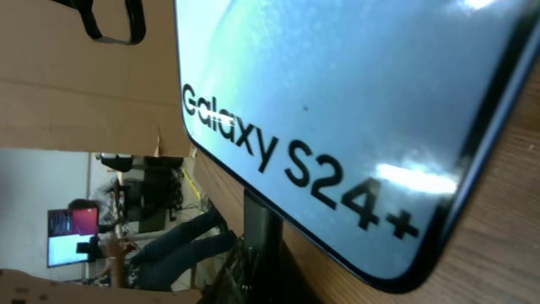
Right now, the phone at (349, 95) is 0.07 metres from the gripper tips.
